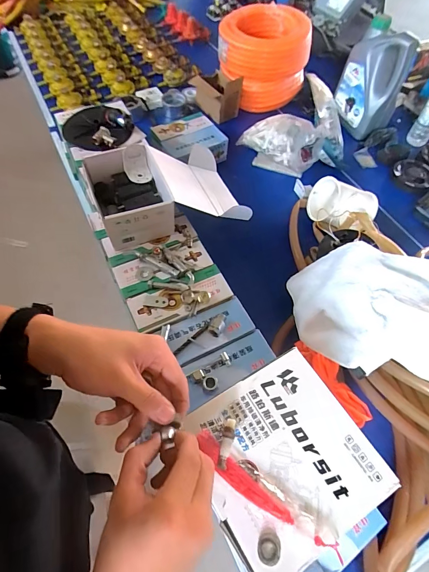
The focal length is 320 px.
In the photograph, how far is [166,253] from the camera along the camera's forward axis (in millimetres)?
618

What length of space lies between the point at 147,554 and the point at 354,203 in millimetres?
827

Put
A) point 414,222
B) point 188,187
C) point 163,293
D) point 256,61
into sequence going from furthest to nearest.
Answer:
point 256,61, point 414,222, point 188,187, point 163,293

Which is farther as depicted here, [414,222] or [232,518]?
[414,222]

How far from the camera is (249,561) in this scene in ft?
1.006

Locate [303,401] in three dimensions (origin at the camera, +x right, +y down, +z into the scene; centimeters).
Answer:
(10.5, 13.6, 38.5)

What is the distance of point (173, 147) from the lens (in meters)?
0.936

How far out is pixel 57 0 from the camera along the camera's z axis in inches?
59.06

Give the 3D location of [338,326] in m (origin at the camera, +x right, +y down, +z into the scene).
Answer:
(0.227, 0.074, 0.595)

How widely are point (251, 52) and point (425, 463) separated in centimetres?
122.4

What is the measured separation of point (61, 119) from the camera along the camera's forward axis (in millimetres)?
839

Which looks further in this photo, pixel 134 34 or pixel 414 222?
pixel 134 34

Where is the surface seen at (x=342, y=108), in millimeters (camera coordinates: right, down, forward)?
(464, -646, 1180)

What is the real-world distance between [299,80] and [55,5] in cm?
123.9

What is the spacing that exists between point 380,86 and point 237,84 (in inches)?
18.24

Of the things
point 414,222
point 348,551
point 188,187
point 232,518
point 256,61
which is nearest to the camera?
point 232,518

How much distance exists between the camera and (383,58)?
3.300ft

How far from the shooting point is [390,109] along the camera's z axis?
1086 mm

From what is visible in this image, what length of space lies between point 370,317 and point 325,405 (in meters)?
0.257

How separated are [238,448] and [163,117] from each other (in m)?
1.111

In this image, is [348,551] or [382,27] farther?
[382,27]

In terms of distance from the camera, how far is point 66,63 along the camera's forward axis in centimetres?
125.3

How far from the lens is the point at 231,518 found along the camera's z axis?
323mm
